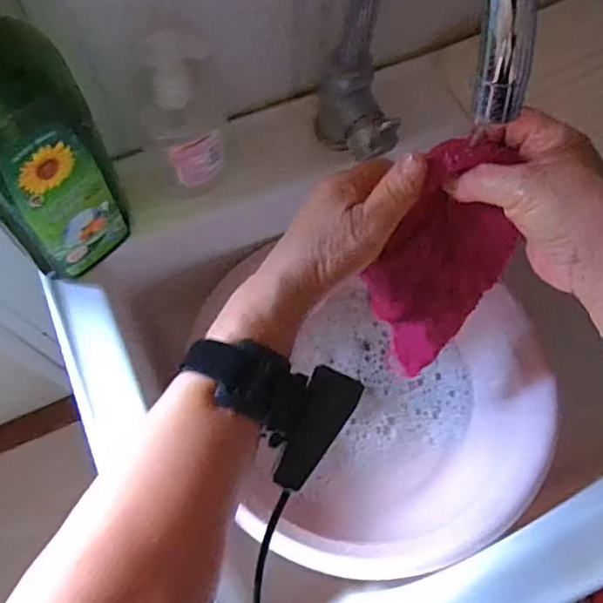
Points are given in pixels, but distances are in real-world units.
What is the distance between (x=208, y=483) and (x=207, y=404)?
0.036 m

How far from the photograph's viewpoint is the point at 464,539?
0.473 m

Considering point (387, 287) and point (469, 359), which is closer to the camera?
point (387, 287)

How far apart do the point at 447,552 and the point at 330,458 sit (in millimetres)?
152

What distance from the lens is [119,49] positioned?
0.433m

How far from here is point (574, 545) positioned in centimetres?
43.4

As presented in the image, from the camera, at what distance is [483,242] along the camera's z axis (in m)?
0.369

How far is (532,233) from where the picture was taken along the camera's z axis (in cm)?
30.8

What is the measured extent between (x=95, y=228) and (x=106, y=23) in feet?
0.490

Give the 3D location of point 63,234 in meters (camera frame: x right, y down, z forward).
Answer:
(-0.177, -0.049, 0.432)

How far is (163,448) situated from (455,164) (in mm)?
217

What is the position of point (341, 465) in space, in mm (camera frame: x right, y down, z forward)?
(40, 165, 585)

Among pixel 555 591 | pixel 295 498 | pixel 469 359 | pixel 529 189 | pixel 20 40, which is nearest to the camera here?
pixel 529 189

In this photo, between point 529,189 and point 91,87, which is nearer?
point 529,189

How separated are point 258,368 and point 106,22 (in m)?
0.291

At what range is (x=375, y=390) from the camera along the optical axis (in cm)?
62.4

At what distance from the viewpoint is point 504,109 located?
0.887 feet

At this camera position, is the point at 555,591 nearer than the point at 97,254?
Yes

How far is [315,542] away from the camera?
464 millimetres

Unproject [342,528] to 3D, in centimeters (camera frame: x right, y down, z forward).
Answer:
(4.0, 22.0, 56.5)

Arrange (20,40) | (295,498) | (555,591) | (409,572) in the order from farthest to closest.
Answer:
(295,498) → (409,572) → (555,591) → (20,40)

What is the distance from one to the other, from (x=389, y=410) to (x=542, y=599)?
0.235 meters

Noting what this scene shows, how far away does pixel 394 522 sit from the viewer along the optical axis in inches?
22.28
